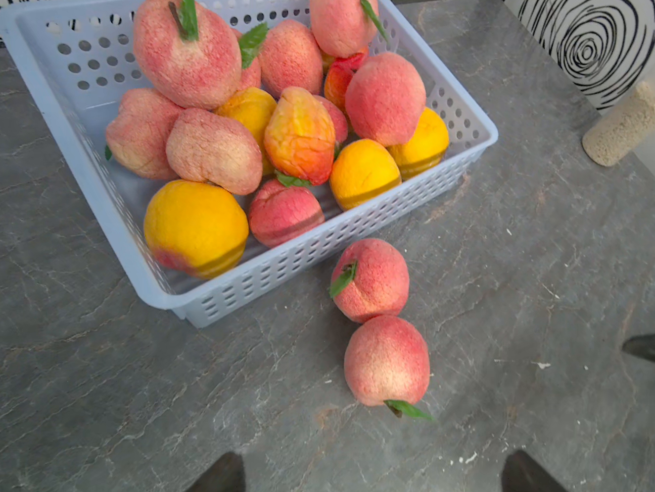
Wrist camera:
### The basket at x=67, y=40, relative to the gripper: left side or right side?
Left

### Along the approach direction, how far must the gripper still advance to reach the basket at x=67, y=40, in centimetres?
Around 26.0 cm

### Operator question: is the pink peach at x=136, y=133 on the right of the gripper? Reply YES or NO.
NO

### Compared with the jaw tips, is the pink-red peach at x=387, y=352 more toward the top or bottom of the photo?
Top

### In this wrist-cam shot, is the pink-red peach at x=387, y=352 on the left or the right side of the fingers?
Right

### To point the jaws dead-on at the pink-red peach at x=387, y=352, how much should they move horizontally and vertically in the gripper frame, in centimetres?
Right by 1.0 cm, then down by 6.2 cm

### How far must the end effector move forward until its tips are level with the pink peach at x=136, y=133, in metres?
Around 0.214 m

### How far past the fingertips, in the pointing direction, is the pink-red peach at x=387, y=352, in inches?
Around 4.9 in

